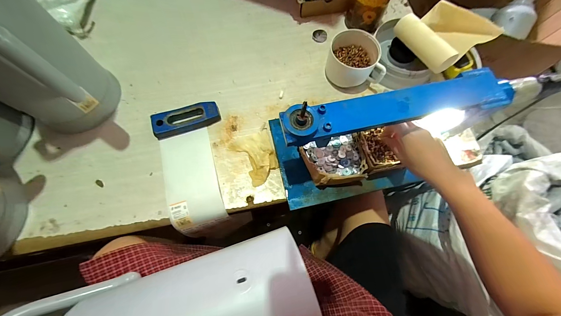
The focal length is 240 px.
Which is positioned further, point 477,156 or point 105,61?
point 105,61

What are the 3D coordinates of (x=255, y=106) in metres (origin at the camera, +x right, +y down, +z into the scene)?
(-0.059, -0.120, 0.555)

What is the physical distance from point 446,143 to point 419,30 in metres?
0.255

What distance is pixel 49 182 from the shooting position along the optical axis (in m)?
0.491

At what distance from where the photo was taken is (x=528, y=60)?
79.1cm

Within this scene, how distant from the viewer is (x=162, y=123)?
20.05 inches

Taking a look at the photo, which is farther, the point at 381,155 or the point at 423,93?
the point at 381,155

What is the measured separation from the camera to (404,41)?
0.538m

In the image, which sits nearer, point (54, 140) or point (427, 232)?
point (54, 140)

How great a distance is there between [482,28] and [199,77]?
64.6 cm

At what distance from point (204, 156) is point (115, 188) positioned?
0.631 feet

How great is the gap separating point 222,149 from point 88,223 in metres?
0.297

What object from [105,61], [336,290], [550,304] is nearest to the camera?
[550,304]

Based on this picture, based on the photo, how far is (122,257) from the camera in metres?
0.393

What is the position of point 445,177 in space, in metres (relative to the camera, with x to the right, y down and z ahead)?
(0.255, 0.030, 0.365)

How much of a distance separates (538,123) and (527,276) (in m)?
1.582

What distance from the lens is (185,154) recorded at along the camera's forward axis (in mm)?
508

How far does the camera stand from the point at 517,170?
43.9 centimetres

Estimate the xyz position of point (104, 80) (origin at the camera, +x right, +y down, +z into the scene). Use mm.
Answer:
(-382, -168, 512)

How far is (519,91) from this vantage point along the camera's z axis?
0.398 m

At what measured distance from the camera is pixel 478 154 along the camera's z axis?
0.521 meters

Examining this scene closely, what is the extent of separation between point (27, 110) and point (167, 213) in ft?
1.088

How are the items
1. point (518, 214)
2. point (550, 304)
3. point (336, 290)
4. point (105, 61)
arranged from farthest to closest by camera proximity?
point (105, 61)
point (336, 290)
point (518, 214)
point (550, 304)
